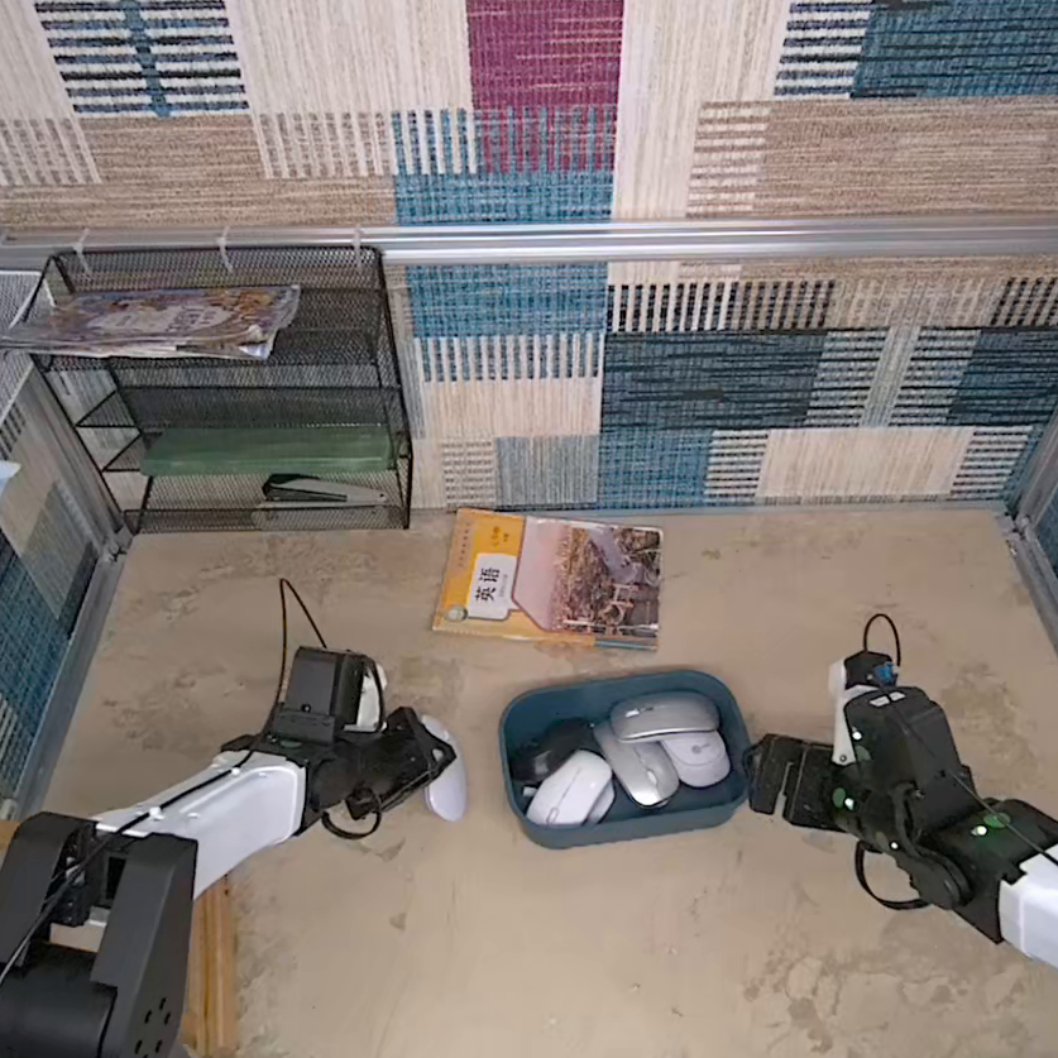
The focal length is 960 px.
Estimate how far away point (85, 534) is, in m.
1.22
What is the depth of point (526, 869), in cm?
93.6
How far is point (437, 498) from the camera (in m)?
1.24
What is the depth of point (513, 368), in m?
1.10
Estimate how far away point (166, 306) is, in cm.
93.5
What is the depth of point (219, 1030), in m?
0.78
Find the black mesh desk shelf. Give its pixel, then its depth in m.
(266, 392), 1.129 m
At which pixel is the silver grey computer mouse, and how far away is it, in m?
(649, 718), 0.992 m
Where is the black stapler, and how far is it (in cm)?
(281, 488), 111.2 cm
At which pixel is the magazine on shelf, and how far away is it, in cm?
(240, 321), 88.7 cm
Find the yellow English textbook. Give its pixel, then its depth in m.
(575, 582), 1.145 m
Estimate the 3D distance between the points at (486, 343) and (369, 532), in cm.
28.8
